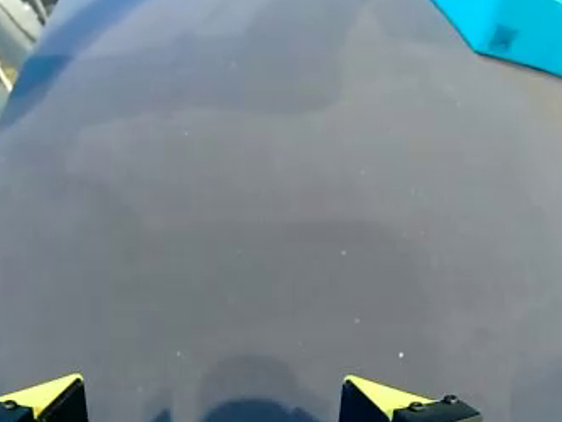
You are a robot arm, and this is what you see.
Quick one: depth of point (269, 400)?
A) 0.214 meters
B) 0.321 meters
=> A
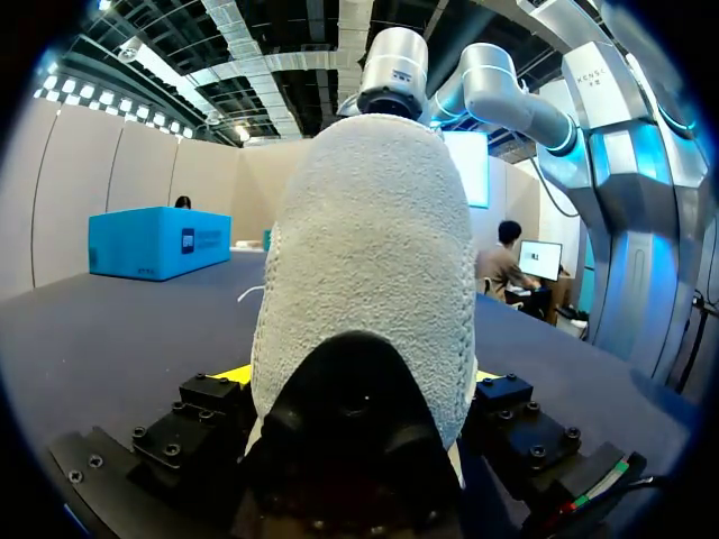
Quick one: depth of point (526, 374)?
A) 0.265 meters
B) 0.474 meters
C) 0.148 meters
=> C
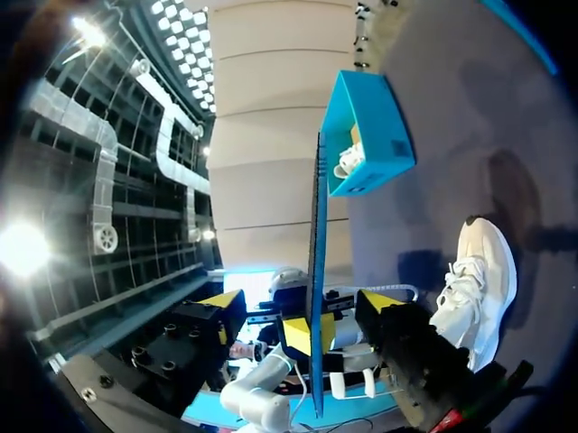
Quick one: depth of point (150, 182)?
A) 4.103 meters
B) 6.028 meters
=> A
